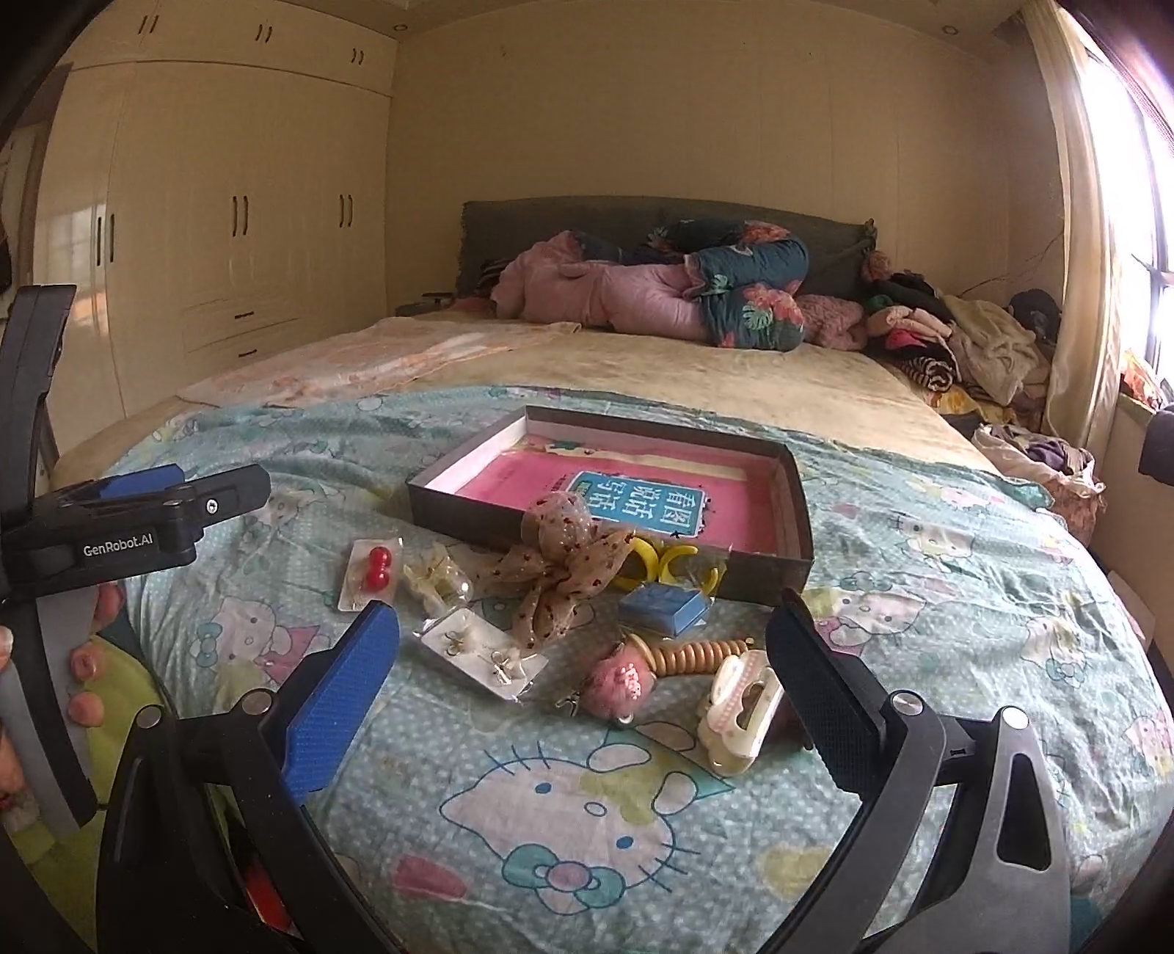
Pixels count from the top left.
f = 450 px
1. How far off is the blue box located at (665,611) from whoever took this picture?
Maybe 22.9 cm.
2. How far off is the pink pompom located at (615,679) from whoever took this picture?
Maybe 19.9 cm.
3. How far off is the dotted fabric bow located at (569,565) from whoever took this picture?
Maybe 26.8 cm.
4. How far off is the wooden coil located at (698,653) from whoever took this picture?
Maybe 23.3 cm.
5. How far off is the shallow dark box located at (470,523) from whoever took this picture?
Maybe 32.3 cm.
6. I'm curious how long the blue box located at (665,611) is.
4.8 cm.
